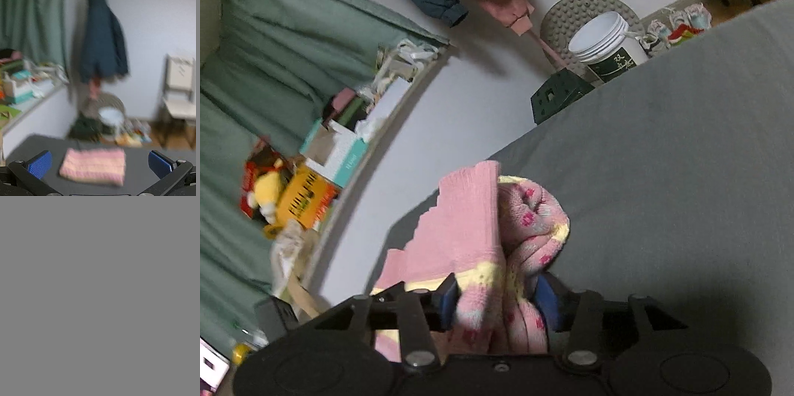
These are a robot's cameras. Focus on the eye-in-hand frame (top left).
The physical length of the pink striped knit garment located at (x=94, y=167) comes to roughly 27.4 cm.
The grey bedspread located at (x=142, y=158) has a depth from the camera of 76.4 cm.
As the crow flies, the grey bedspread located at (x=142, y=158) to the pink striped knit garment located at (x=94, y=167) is 26.9 cm.
